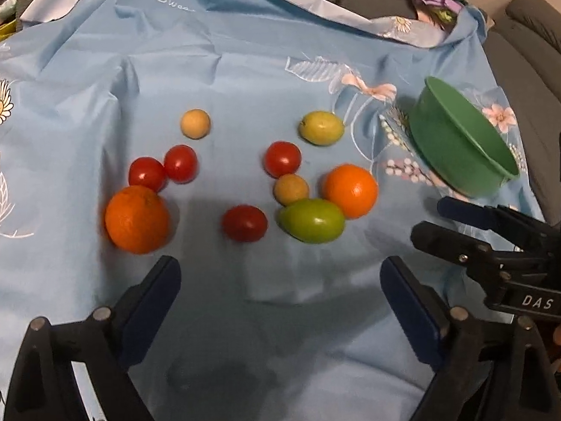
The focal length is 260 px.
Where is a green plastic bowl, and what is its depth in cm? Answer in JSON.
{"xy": [453, 135], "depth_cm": 26.0}
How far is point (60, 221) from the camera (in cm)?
13.1
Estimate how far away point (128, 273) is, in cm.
13.1
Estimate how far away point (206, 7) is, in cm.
41.7
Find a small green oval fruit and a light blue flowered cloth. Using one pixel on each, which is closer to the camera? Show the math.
Small green oval fruit: pixel (313, 220), depth ≈ 17.5 cm
Light blue flowered cloth: pixel (279, 356), depth ≈ 12.9 cm
Compare the depths: 12.9 < 17.5
Closer to the camera: light blue flowered cloth
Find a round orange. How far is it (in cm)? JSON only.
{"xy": [137, 216], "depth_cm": 12.7}
